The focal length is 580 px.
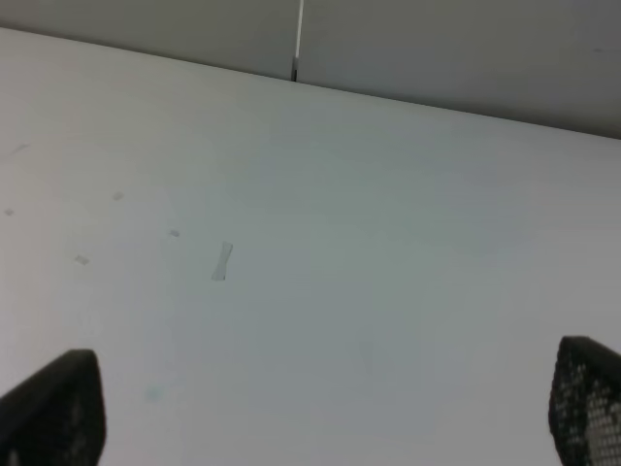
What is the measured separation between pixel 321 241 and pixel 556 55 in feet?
1.064

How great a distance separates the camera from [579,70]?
59.3 cm

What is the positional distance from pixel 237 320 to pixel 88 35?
402 millimetres

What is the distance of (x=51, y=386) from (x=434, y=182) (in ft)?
1.542

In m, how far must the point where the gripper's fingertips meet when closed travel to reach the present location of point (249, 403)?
0.242

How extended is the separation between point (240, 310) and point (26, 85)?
12.70 inches

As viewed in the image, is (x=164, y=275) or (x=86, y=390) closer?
(x=86, y=390)

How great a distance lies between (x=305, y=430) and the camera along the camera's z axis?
0.340 m

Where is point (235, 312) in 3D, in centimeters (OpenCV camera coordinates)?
(-4.9, 5.0, 39.4)

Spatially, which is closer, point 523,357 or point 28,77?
point 523,357

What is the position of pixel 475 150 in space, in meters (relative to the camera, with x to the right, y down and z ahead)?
(0.165, -0.085, 0.575)

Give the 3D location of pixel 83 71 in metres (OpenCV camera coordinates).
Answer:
(-0.219, -0.163, 0.577)

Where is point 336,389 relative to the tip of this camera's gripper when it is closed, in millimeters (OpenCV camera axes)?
(13, 63, 242)

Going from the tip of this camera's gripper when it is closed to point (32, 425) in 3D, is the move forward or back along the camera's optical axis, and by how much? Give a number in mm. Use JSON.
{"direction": "back", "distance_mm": 30}

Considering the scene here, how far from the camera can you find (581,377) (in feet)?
0.368

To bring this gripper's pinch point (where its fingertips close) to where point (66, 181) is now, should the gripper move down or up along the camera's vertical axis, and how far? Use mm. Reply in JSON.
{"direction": "up", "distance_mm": 75}

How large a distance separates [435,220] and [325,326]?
158mm

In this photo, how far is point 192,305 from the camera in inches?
15.33

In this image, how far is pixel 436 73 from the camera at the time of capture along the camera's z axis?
612 millimetres

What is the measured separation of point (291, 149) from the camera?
0.534 metres

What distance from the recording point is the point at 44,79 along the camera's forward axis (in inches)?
21.95

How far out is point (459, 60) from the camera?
598mm

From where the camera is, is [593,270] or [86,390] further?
[593,270]

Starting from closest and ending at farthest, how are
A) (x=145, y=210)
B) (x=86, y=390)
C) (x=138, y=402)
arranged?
(x=86, y=390), (x=138, y=402), (x=145, y=210)

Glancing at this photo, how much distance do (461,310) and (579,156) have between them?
25.8 cm

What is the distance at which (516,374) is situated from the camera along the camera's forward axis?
393 mm

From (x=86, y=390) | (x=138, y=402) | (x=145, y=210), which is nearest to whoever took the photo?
(x=86, y=390)
